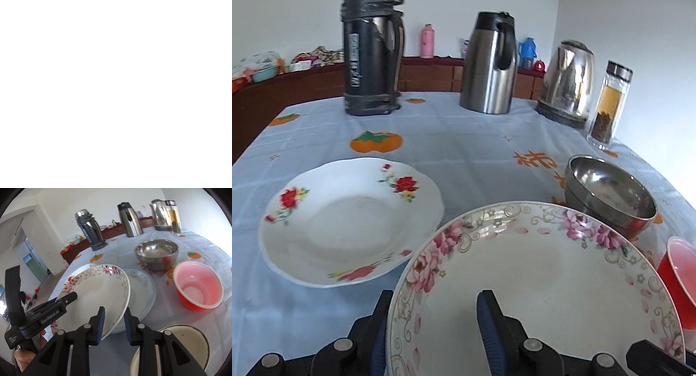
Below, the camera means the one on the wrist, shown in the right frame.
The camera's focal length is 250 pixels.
Query: Between the stainless steel bowl at (610, 192) and the steel kettle at (569, 78), which is nearer the lens?
Result: In the depth comparison of the steel kettle at (569, 78) and the stainless steel bowl at (610, 192), the closer one is the stainless steel bowl.
Query: hey which is further back, the spot at (330, 43) or the black thermos flask at (371, 46)
Result: Out of the spot at (330, 43) and the black thermos flask at (371, 46), the one further from the camera is the spot at (330, 43).
Query: Camera distance of the spot at (368, 36)?
Result: The camera sees the spot at (368, 36) at a depth of 41.3 centimetres.
Query: Give me the difference in range between the spot at (358, 185) and the spot at (527, 255), the first being farther.
Result: The range offset of the spot at (358, 185) beyond the spot at (527, 255) is 11.4 centimetres.
Query: What's the range from the camera to the spot at (492, 216)?
Result: The spot at (492, 216) lies at roughly 15.4 centimetres from the camera.
Query: At what distance from the camera does the spot at (482, 261) appear?
Result: From the lens, the spot at (482, 261) is about 14.3 centimetres away.
